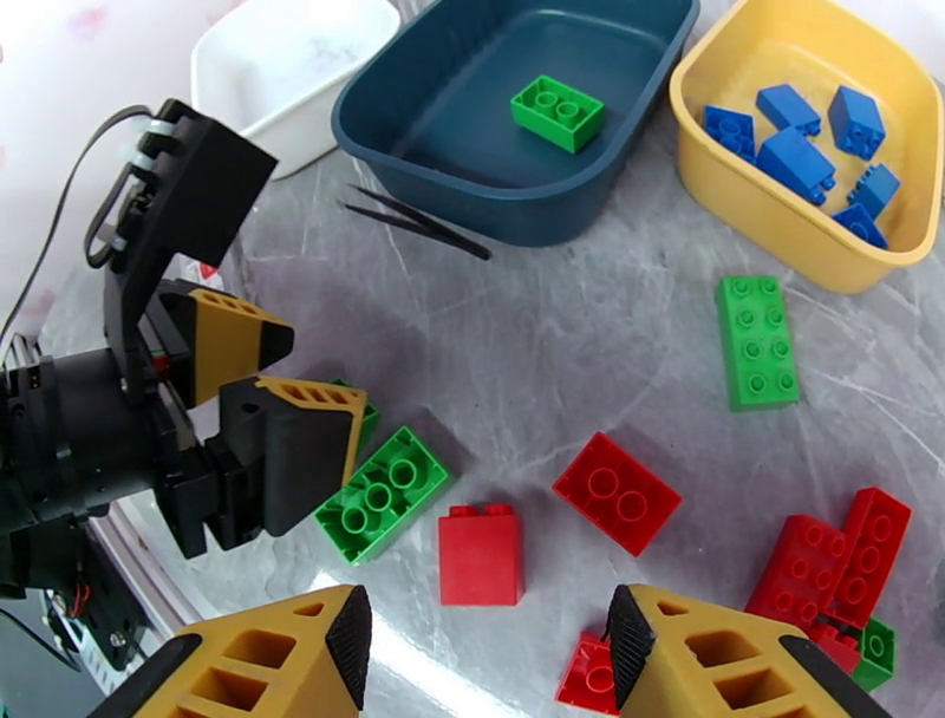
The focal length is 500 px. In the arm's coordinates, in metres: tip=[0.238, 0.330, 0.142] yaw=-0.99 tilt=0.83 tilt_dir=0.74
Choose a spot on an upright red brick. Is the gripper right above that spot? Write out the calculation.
Upright red brick: at (480, 552)
Going straight down, the gripper lands at: (543, 566)
Error right in the picture ~ -0.023 m
Error up in the picture ~ 0.009 m
Picture right, in the arm's axes = (cos(yaw), sin(yaw)) = (cos(-0.99), sin(-0.99)) = (0.549, -0.836)
Picture up, in the arm's axes = (-sin(yaw), cos(yaw)) = (0.836, 0.549)
Move = error right * picture right + error up * picture up = -0.023 * (0.549, -0.836) + 0.009 * (0.836, 0.549) = (-0.005, 0.024) m
Goal = tip + move = (0.238, 0.330) + (-0.005, 0.024) = (0.233, 0.354) m
Distance to move = sqrt((-0.005)**2 + 0.024**2) = 0.025 m
Lined up (within 0.02 m)? 0.025 >= 0.02, so no
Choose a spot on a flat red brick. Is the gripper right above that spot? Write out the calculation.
Flat red brick: at (617, 491)
Going straight down, the gripper lands at: (543, 566)
Error right in the picture ~ 0.034 m
Error up in the picture ~ 0.032 m
Picture right, in the arm's axes = (cos(yaw), sin(yaw)) = (cos(-0.99), sin(-0.99)) = (0.549, -0.836)
Picture up, in the arm's axes = (-sin(yaw), cos(yaw)) = (0.836, 0.549)
Move = error right * picture right + error up * picture up = 0.034 * (0.549, -0.836) + 0.032 * (0.836, 0.549) = (0.045, -0.011) m
Goal = tip + move = (0.238, 0.330) + (0.045, -0.011) = (0.283, 0.319) m
Distance to move = sqrt(0.045**2 + (-0.011)**2) = 0.046 m
Lined up (within 0.02 m)? 0.046 >= 0.02, so no
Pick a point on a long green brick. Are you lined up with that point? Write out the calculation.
Long green brick: at (755, 339)
Going straight down, the gripper lands at: (543, 566)
Error right in the picture ~ 0.107 m
Error up in the picture ~ 0.096 m
Picture right, in the arm's axes = (cos(yaw), sin(yaw)) = (cos(-0.99), sin(-0.99)) = (0.549, -0.836)
Picture up, in the arm's axes = (-sin(yaw), cos(yaw)) = (0.836, 0.549)
Move = error right * picture right + error up * picture up = 0.107 * (0.549, -0.836) + 0.096 * (0.836, 0.549) = (0.139, -0.037) m
Goal = tip + move = (0.238, 0.330) + (0.139, -0.037) = (0.377, 0.293) m
Distance to move = sqrt(0.139**2 + (-0.037)**2) = 0.144 m
Lined up (within 0.02 m)? 0.144 >= 0.02, so no
